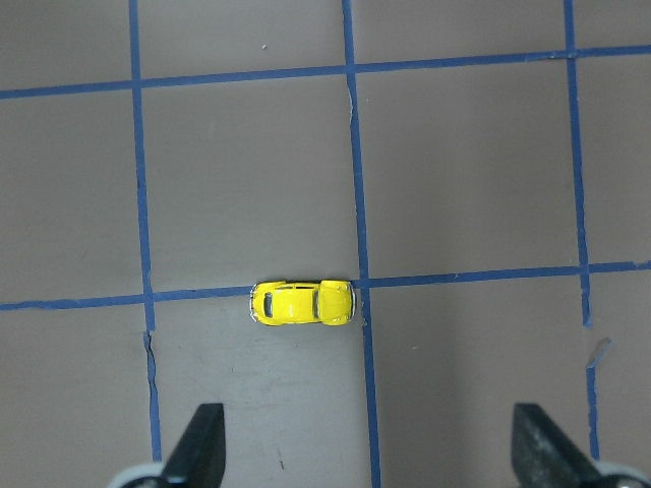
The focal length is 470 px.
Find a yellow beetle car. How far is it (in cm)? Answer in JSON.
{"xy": [279, 302], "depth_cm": 48.1}
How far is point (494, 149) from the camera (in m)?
0.518
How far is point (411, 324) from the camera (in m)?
0.519
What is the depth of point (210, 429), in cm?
13.0
